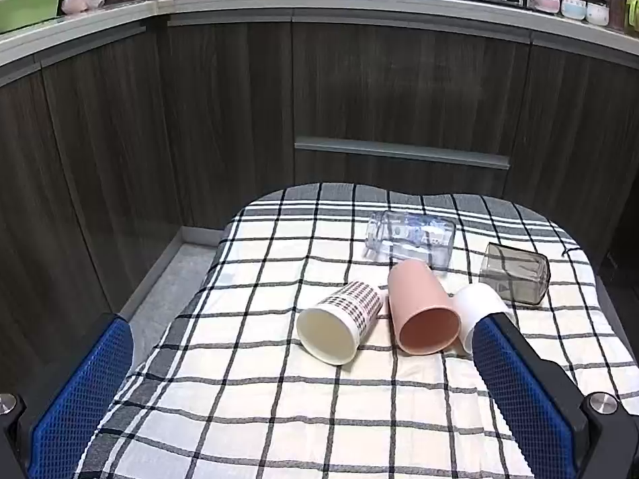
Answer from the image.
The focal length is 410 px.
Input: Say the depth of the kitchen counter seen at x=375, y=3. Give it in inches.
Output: about 34 inches
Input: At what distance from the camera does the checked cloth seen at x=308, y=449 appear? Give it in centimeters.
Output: about 33 centimeters
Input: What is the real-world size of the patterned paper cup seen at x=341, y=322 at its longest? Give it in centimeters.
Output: about 10 centimeters
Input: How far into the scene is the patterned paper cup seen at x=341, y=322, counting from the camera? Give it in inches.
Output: about 16 inches
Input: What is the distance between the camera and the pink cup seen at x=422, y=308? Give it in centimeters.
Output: about 41 centimeters
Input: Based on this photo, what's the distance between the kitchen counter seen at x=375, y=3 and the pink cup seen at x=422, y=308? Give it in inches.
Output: about 29 inches
